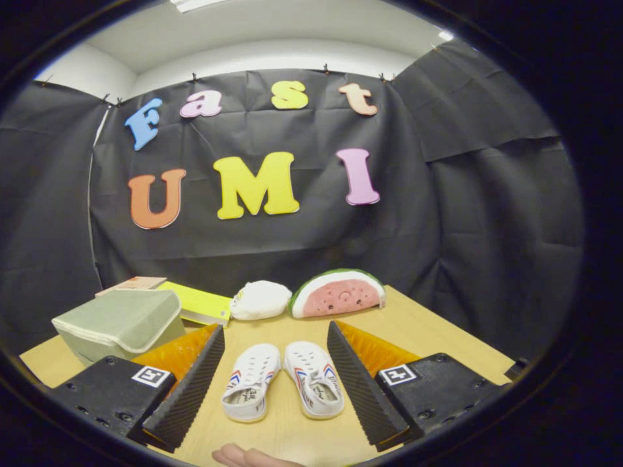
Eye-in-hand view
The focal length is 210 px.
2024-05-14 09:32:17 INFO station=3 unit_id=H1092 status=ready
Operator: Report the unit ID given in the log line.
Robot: The unit ID in the log line is H1092.
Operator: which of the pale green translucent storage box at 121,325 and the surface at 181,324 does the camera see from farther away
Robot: My answer is the surface at 181,324.
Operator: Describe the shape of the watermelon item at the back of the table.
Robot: It is shaped like a half circle, with a curved top and a flat bottom.
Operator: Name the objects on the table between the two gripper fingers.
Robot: A pair of white shoes
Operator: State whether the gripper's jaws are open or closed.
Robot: The gripper's jaws are open.
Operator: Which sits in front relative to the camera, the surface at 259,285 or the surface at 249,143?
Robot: The surface at 259,285 is closest.
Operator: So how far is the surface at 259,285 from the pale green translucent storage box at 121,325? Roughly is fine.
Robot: Looks like 42 cm.
